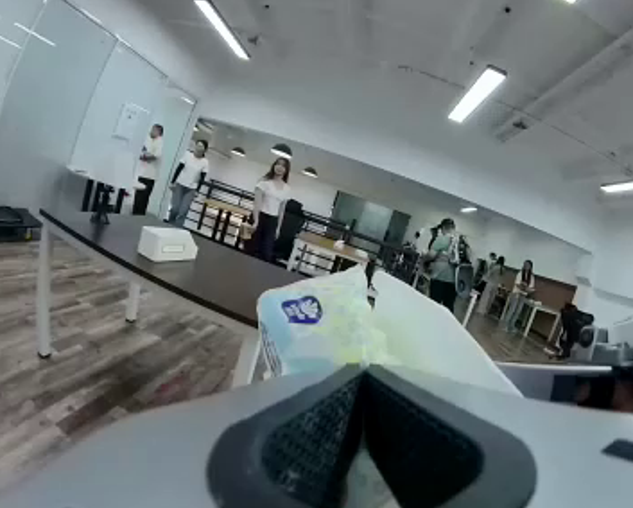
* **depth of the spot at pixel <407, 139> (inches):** 158.0
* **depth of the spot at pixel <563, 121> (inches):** 98.6
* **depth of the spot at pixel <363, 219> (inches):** 198.3
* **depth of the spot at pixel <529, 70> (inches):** 86.3
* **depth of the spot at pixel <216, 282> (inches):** 40.6
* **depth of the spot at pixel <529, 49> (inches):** 75.3
